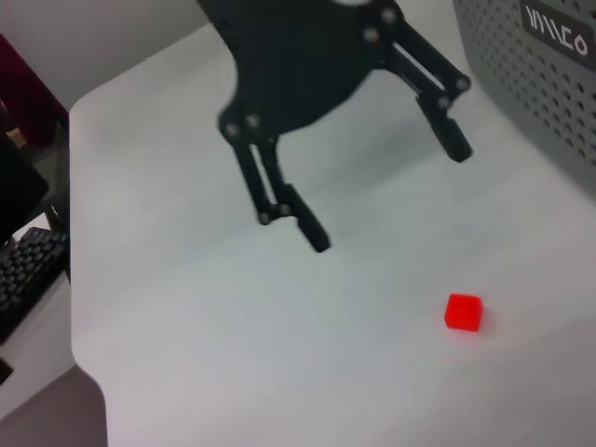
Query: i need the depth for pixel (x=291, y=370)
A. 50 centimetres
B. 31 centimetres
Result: B
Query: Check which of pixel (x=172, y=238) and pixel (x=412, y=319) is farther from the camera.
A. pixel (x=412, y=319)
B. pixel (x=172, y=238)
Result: B
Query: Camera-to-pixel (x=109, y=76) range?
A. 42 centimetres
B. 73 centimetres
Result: B
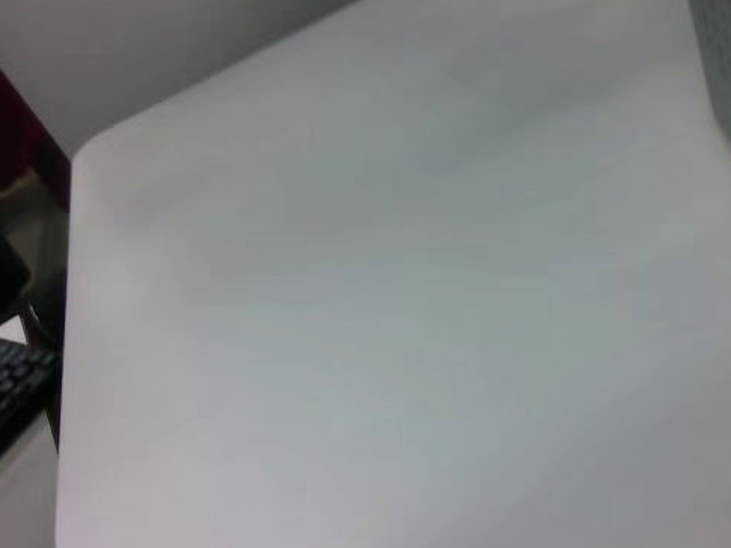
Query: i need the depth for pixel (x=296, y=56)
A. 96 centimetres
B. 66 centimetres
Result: B
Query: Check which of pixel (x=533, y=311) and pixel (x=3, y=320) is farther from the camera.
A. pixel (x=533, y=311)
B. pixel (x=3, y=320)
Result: B
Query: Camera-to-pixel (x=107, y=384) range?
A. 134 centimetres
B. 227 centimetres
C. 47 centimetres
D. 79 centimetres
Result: C
